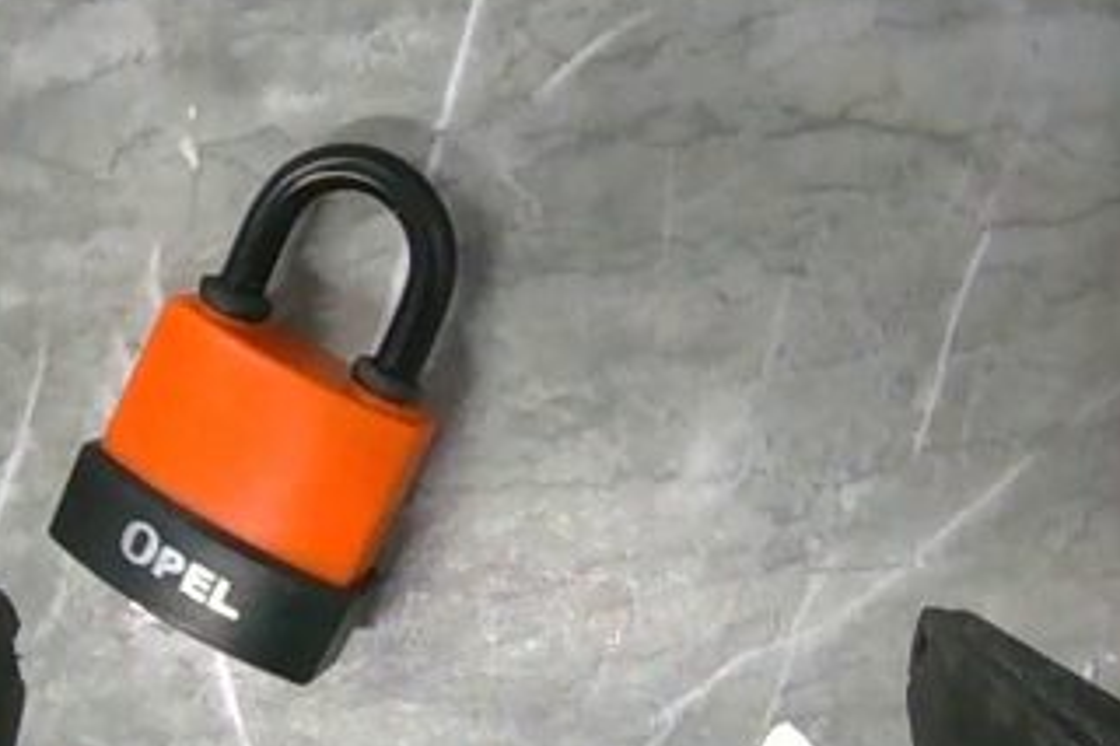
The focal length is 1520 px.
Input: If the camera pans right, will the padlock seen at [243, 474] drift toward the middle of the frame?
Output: No.
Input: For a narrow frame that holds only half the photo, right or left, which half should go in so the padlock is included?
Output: Left.
